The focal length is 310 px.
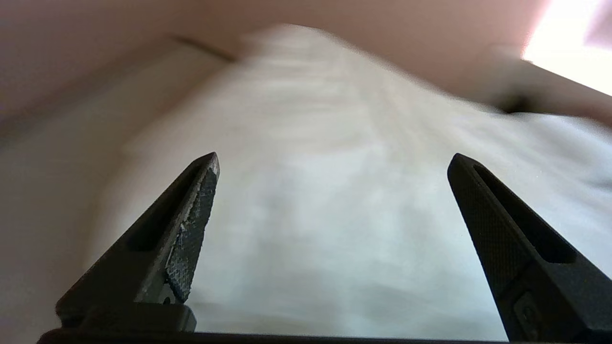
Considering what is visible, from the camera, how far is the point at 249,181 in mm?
456

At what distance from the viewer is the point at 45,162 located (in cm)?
100.6

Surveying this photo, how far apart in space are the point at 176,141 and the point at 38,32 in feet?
2.77

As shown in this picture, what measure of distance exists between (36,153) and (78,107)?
13.08 inches

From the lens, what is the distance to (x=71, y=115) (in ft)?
3.99

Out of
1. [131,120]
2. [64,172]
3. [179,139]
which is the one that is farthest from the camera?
[131,120]

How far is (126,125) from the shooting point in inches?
51.73

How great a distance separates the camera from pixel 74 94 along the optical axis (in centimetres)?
124.9

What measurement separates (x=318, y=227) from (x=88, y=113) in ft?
4.21

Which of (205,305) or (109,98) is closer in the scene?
(205,305)

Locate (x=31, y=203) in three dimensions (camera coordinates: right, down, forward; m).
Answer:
(-0.814, 0.070, 0.883)

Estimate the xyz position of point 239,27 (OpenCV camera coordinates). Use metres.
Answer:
(-0.558, -1.171, 2.377)

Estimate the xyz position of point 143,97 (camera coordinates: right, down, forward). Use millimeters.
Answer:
(-839, -408, 1527)

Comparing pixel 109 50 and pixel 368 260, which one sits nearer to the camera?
pixel 368 260

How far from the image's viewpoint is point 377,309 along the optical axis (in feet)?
1.63

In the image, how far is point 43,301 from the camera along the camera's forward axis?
72.0 cm

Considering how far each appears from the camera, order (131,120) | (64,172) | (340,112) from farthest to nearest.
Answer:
(131,120) > (64,172) > (340,112)

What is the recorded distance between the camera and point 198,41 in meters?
2.44

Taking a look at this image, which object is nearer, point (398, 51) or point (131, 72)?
point (131, 72)

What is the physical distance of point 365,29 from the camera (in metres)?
2.35

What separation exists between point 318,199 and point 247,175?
11.5cm

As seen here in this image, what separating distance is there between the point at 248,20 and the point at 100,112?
57.02 inches

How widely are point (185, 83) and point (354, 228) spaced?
5.488ft
